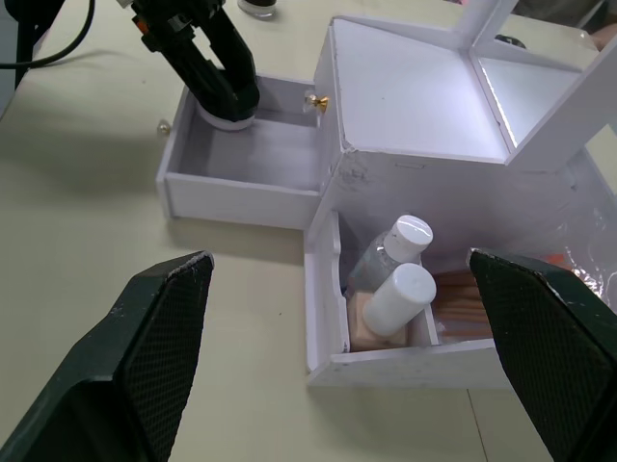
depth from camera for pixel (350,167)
0.240 m
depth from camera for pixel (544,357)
0.071 m
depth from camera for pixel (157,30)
0.248 m
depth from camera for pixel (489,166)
0.245 m
